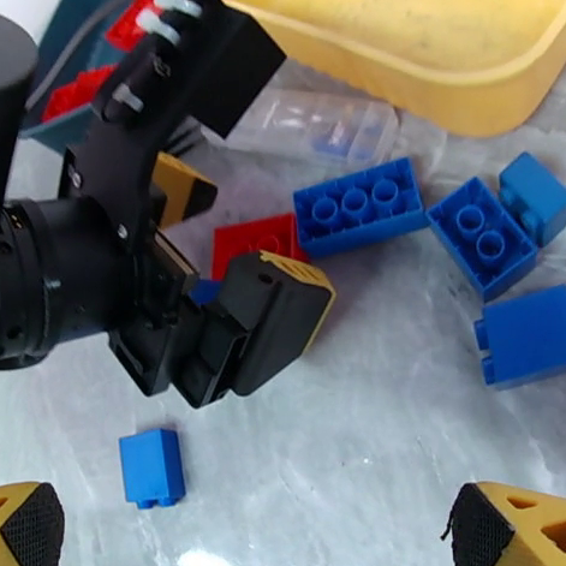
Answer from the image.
To stack the chunkier blue block near (150, 456) on top of the small blue brick near (367, 207), which way across the picture must the chunkier blue block near (150, 456) be moved, left or right?
=> Right
Would moving the gripper rightward in the image take it from the small blue brick near (367, 207) toward the chunkier blue block near (150, 456)?
=> No
If the picture loses rows of pixels from its bottom, does the chunkier blue block near (150, 456) outlast the small blue brick near (367, 207)?
=> No
